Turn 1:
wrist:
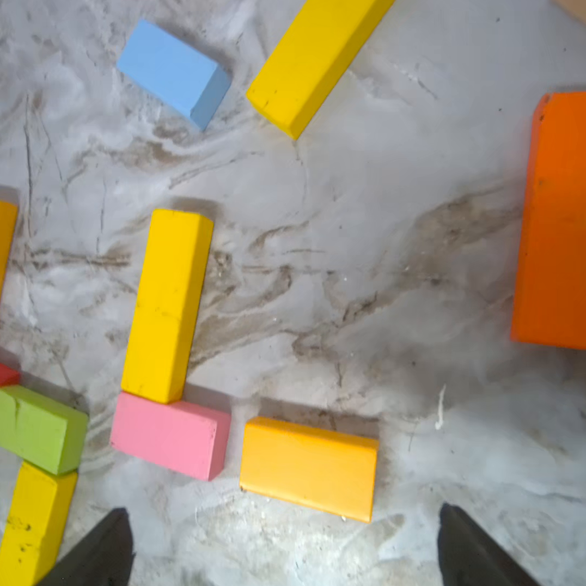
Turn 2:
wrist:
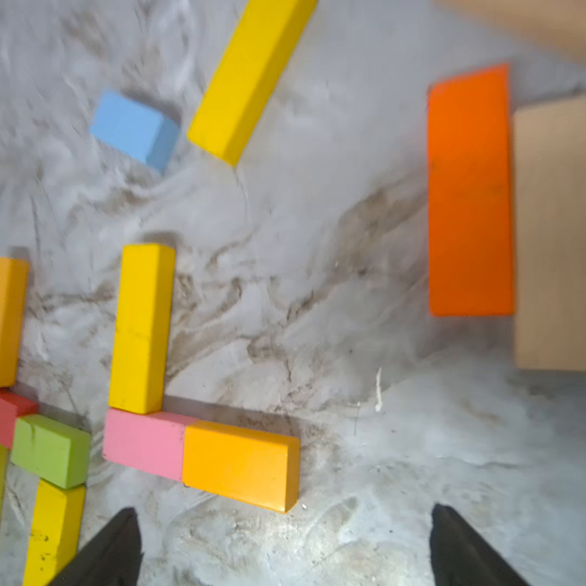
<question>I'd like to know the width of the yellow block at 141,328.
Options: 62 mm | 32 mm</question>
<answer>32 mm</answer>
